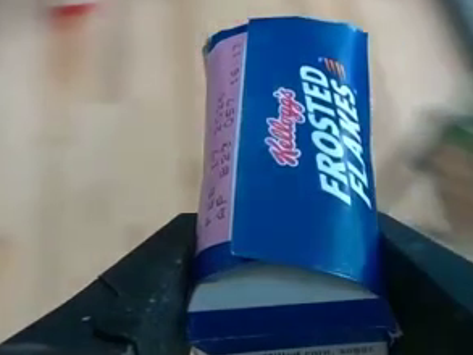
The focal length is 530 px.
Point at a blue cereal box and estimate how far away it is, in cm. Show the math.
Position in the image: (291, 318)
Endpoints: (197, 227), (376, 227)
Apparent size = 376 − 197 = 179 px
Physical size ≈ 3.0 cm
Depth = focal length × physical size ÷ apparent size = 530 × 3.0 ÷ 179 = 8.9 cm
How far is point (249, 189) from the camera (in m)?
0.09
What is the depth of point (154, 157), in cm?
47.8
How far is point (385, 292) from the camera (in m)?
0.08
